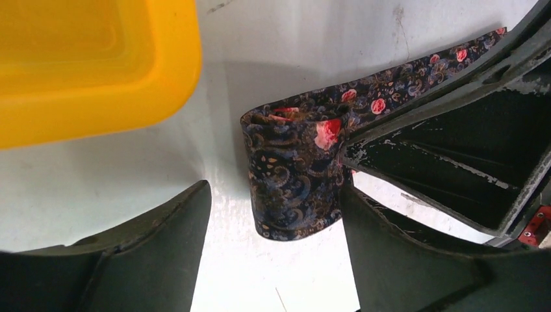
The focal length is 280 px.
The camera sees pixel (167, 62) at a depth of 7.1 centimetres.
Between pixel (386, 200) and pixel (232, 273), the more distant from the lens is pixel (386, 200).
The camera is separated from pixel (71, 223) by 12.8 centimetres.
From the lens, pixel (74, 199) is about 12.6 centimetres away.
The depth of pixel (371, 272) is 9.9 centimetres.
Pixel (504, 168) has a depth from the camera of 11.3 centimetres.
